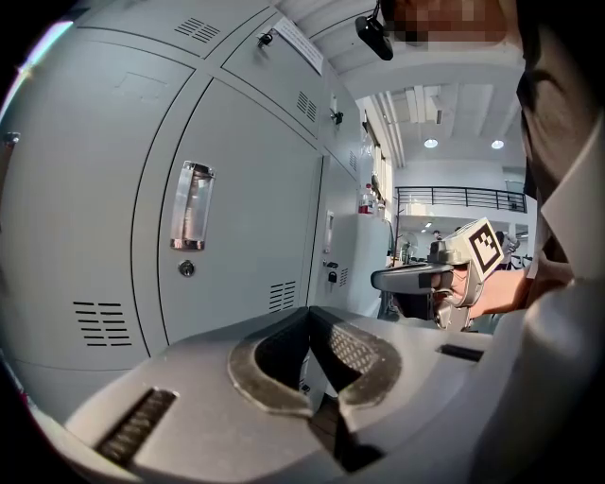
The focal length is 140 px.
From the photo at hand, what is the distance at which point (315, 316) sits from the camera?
9.2cm

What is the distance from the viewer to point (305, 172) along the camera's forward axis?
11.75 inches

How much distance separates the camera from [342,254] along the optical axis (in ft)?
1.527

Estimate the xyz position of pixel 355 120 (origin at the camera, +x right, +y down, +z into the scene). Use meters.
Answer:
(0.236, -0.544, 0.523)

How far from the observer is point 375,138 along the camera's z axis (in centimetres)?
378.7

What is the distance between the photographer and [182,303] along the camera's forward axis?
0.460ft

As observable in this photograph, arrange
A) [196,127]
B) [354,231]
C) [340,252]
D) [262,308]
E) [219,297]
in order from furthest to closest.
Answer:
[354,231]
[340,252]
[262,308]
[219,297]
[196,127]

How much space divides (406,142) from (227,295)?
651.3 centimetres

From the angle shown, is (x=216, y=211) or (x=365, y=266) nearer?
(x=216, y=211)

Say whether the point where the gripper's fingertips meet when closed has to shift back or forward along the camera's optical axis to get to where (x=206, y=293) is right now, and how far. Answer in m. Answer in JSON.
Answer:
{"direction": "forward", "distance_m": 0.056}

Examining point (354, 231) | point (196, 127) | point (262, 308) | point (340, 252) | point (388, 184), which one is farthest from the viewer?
point (388, 184)

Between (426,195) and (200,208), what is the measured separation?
6918mm

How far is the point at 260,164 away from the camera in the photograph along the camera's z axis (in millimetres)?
211

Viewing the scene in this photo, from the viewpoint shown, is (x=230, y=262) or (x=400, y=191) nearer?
(x=230, y=262)

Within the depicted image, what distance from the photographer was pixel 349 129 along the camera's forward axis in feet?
1.524

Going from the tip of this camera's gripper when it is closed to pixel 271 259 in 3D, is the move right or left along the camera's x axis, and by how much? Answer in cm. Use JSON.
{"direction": "left", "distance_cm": 6.7}

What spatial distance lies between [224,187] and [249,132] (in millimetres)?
99

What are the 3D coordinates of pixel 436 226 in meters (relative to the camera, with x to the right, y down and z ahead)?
(5.256, -0.479, 4.475)

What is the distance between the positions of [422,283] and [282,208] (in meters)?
0.246

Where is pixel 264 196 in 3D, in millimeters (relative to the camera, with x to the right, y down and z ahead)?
(-67, -70, 225)

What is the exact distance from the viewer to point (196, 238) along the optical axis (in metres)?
0.153

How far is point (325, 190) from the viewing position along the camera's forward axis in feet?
1.152

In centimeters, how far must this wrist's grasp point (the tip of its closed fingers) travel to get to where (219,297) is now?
15.2

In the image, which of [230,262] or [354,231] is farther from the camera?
[354,231]

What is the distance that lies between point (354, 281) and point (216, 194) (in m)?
0.588

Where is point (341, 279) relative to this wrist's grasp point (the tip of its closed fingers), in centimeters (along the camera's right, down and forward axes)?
(12.3, 9.2, 37.3)

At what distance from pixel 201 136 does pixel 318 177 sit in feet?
0.851
